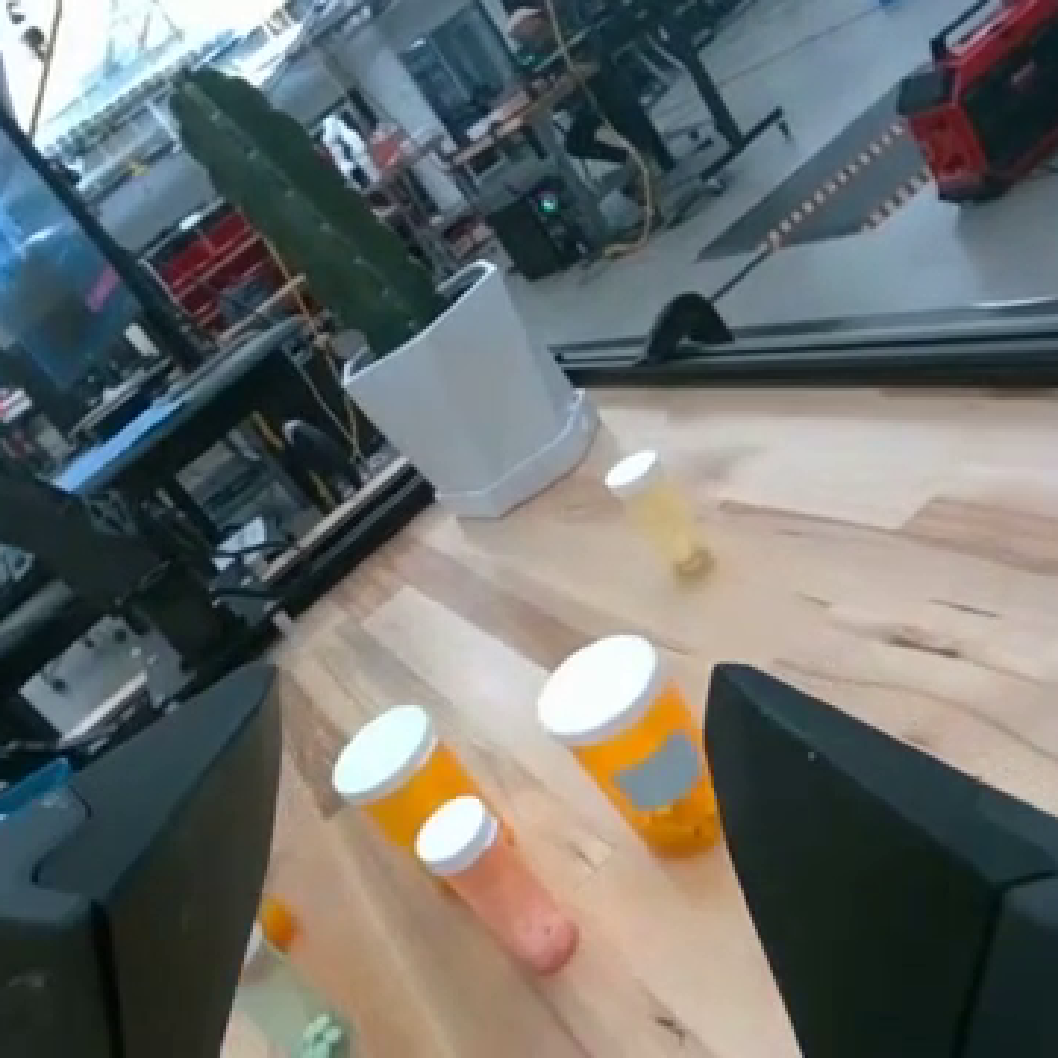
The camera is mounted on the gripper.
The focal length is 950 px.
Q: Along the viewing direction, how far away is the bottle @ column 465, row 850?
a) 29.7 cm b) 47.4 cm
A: a
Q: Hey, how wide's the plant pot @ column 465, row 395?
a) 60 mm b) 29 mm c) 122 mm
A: c
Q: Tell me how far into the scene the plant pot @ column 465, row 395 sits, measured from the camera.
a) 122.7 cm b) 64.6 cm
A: b
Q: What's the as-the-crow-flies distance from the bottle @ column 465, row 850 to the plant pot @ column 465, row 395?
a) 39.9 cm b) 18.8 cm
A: a
